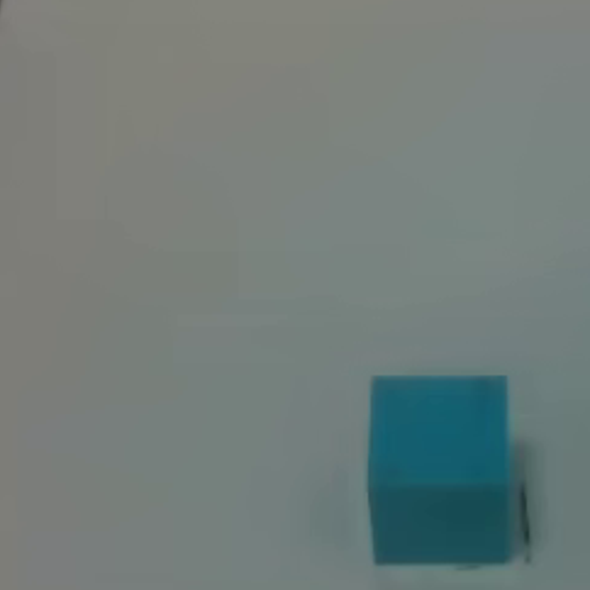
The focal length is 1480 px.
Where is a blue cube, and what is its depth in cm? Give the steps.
Pixel: (440, 462)
Endpoints: (440, 379), (440, 564)
Span in pixels = 564 − 379 = 185 px
True span ≈ 5.5 cm
Depth = focal length × true span ÷ span in pixels = 1480 × 5.5 ÷ 185 = 44.0 cm
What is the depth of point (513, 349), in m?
0.50
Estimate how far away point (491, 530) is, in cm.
43.0
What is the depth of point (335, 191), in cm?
54.7
